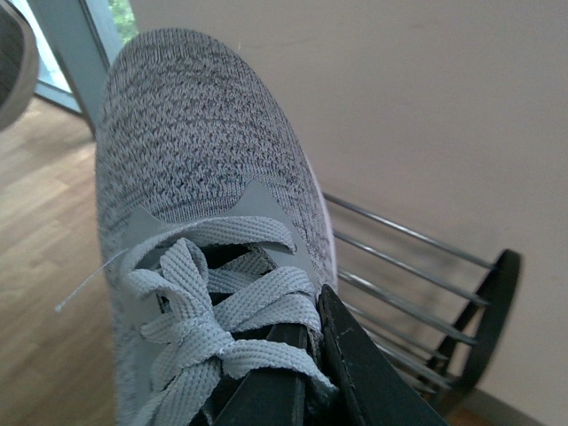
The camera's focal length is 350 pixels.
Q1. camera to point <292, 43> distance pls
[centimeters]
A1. 45.0

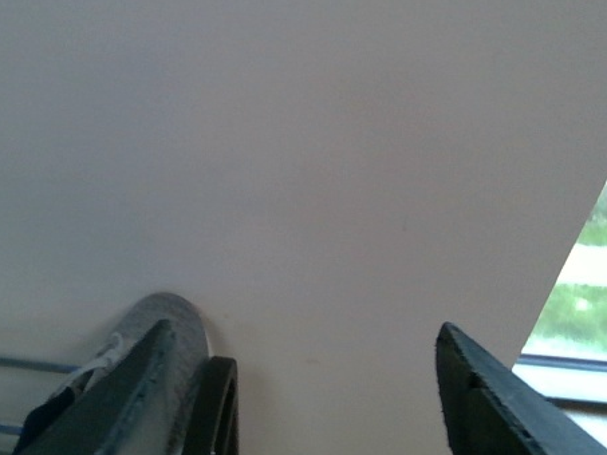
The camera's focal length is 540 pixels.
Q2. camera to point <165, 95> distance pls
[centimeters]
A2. 31.4

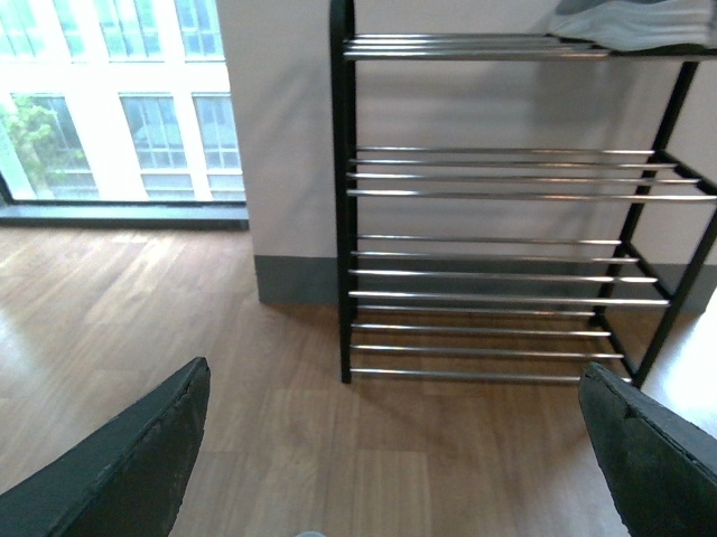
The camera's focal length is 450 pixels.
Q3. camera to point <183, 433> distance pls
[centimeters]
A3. 8.5

